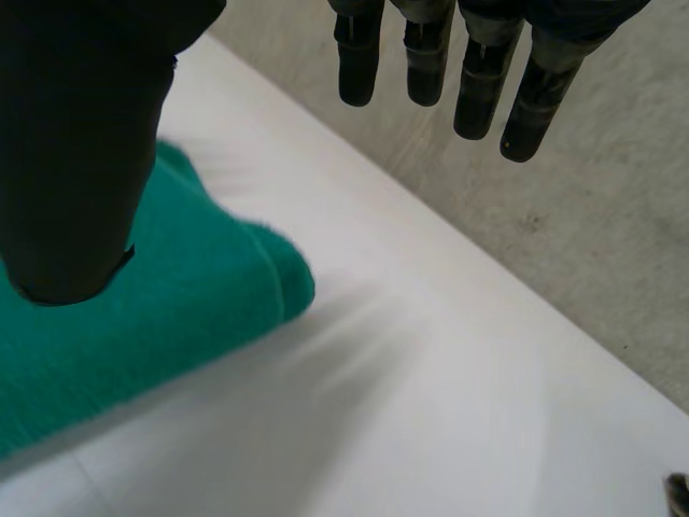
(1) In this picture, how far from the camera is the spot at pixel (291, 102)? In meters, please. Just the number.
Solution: 0.707
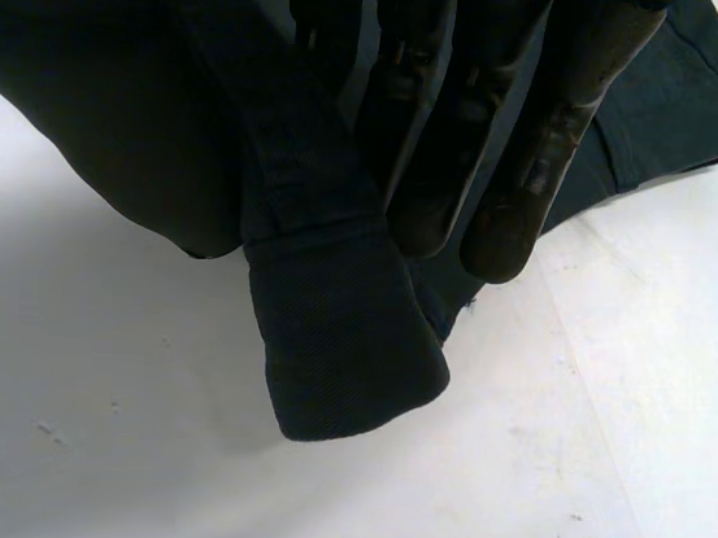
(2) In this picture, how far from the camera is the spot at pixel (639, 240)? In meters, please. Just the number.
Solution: 0.286
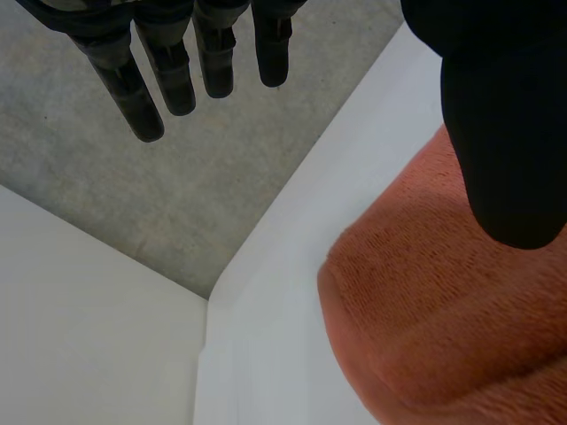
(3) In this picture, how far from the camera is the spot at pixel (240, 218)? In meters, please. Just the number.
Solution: 0.584
